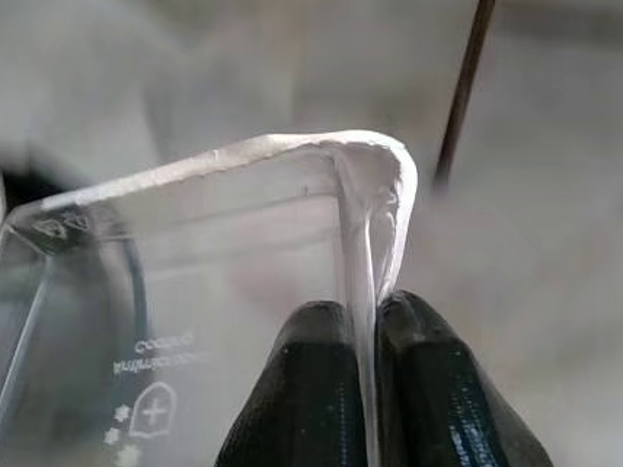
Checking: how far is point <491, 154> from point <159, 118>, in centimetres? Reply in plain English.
The distance from point <491, 154> to point <159, 118> is 51.8 cm.
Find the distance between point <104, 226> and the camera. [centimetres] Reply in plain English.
The camera sees point <104, 226> at a depth of 15.1 cm.
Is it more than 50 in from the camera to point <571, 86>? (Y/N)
N
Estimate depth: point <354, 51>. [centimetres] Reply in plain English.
Point <354, 51> appears at a camera distance of 98.5 cm.
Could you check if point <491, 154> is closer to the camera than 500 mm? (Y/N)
N
